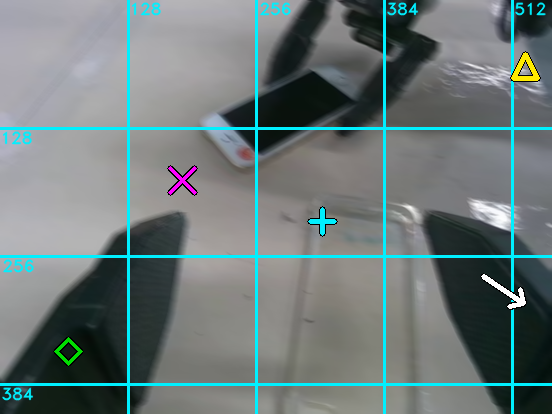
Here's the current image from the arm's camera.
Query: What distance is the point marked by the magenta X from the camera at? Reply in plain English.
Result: The camera sees the point marked by the magenta X at a depth of 20.9 cm.
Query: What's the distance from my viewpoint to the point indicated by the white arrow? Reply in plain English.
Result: In camera coordinates, the point indicated by the white arrow has a depth of 6.0 cm.
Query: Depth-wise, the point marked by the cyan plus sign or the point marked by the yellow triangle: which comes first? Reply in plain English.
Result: The point marked by the cyan plus sign and the point marked by the yellow triangle differ in depth, and the closer of them is the point marked by the cyan plus sign.
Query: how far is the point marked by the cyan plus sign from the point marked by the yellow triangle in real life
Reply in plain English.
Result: The distance of the point marked by the yellow triangle from the point marked by the cyan plus sign is about 23.4 cm.
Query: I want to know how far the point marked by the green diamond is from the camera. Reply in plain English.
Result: The camera's distance to the point marked by the green diamond comes out to 5.4 cm.
